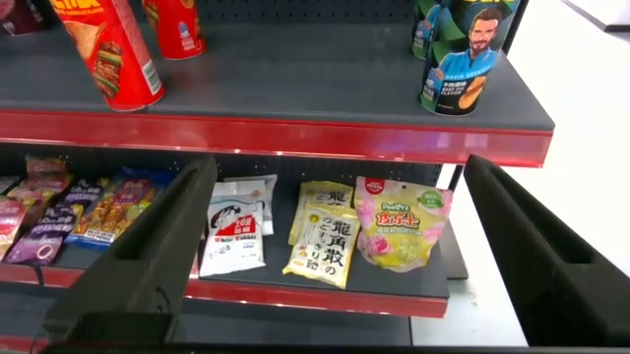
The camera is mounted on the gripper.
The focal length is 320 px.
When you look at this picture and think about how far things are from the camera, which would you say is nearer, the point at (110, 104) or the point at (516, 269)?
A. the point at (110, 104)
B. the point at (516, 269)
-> B
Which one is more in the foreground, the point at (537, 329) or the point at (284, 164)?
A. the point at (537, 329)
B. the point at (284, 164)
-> A
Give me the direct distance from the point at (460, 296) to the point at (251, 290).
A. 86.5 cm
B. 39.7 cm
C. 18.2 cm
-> A
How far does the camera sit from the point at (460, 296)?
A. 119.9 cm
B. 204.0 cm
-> A
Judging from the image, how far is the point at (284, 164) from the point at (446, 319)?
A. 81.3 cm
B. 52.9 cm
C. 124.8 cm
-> A
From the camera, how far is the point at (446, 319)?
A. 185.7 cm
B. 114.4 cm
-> B
